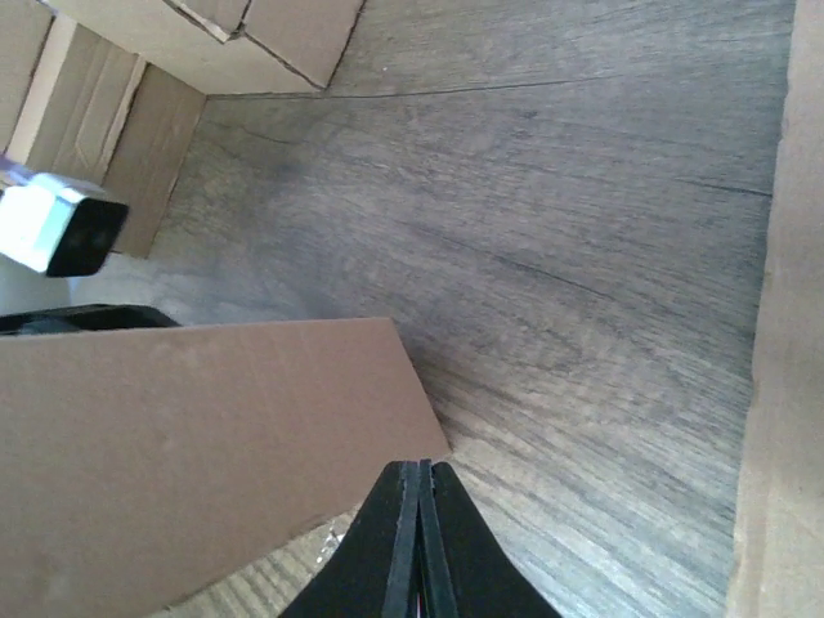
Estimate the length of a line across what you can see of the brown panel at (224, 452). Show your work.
Real span ≈ 6.6 cm
Opposite edges: (224, 326), (224, 576)
Span in the image = 576 - 326 = 250 px
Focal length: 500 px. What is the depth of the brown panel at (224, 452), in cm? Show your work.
Distance = focal length × real span / span in the image = 500 × 6.6 / 250 = 13.2 cm
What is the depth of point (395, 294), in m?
0.238
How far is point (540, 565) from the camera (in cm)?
16.5
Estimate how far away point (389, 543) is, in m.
0.062
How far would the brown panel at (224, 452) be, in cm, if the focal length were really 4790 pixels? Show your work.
Distance = focal length × real span / span in the image = 4790 × 6.6 / 250 = 126.5 cm
